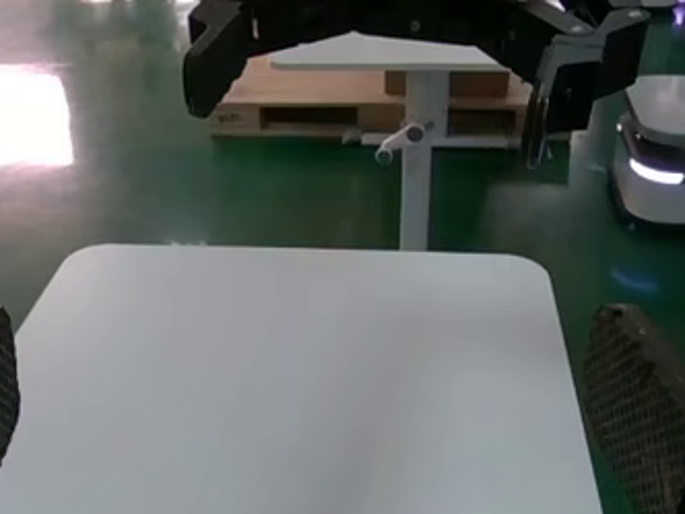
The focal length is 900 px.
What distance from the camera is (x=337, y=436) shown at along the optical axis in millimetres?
793

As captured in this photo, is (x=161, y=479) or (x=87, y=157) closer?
(x=161, y=479)

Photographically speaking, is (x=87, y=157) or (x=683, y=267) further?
(x=87, y=157)

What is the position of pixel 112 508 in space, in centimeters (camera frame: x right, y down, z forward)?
(-18.3, 20.0, 69.0)

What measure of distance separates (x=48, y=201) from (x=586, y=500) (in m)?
2.20

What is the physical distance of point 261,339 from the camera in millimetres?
898

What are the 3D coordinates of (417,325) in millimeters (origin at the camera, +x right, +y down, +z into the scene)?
(74, 71, 947)

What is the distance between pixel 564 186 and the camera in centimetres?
248.5

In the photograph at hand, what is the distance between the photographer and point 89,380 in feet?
2.67

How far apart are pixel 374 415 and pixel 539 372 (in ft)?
0.60

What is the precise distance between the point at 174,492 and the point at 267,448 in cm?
9.4

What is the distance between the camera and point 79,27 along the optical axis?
3.88 meters

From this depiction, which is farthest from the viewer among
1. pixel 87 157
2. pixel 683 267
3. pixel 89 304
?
pixel 87 157

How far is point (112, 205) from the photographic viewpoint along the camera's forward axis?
2629mm

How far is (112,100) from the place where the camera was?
3.26 meters

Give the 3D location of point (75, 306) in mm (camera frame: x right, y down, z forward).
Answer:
(-278, 52, 904)

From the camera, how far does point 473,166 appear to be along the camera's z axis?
256.0 cm

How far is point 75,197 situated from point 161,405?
1999mm

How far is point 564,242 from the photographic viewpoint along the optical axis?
7.366 ft

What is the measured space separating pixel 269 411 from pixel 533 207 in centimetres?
168.6

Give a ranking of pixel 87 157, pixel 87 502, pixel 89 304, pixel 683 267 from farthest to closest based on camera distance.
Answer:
pixel 87 157 → pixel 683 267 → pixel 89 304 → pixel 87 502

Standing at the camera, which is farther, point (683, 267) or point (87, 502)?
point (683, 267)

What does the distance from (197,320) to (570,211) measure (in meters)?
1.63
